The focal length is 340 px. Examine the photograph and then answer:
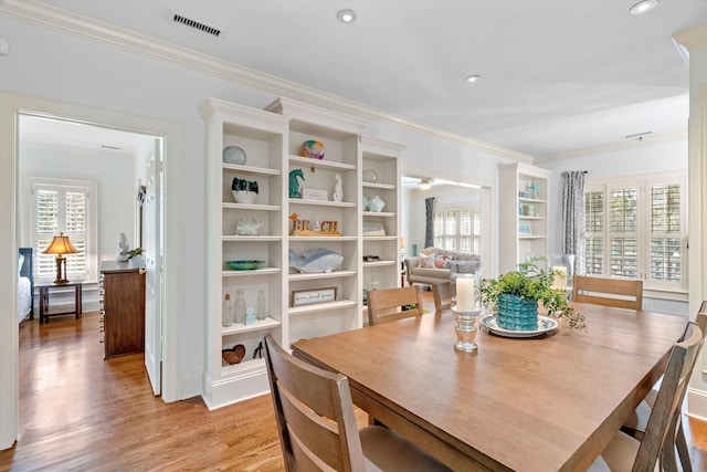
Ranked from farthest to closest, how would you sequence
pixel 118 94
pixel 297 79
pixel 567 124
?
pixel 567 124
pixel 297 79
pixel 118 94

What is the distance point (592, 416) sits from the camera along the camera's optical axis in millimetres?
880

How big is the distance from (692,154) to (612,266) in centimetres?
335

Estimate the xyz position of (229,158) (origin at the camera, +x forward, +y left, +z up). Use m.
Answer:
(2.71, 0.98, 0.61)

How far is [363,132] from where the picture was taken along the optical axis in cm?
373

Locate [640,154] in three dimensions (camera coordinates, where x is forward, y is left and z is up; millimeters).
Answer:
(4922, -4130, 1178)

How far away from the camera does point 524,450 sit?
0.75 meters

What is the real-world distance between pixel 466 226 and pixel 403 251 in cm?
191

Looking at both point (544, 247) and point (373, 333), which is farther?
point (544, 247)

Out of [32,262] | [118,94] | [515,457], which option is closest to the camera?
[515,457]

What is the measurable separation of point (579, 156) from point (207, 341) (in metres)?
5.96

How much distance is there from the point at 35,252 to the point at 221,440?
512 centimetres

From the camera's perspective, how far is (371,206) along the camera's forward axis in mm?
3598

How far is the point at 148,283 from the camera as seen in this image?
10.3ft

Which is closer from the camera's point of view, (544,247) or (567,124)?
(567,124)

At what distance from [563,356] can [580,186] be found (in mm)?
5018

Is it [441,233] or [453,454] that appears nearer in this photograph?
[453,454]

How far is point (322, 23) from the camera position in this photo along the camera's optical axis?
221 cm

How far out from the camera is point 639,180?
491 centimetres

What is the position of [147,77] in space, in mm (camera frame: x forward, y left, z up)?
(2459, 1483, 1137)

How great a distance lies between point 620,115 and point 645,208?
1811 millimetres

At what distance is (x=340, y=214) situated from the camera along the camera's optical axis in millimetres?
3496

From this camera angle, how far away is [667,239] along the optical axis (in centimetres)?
464
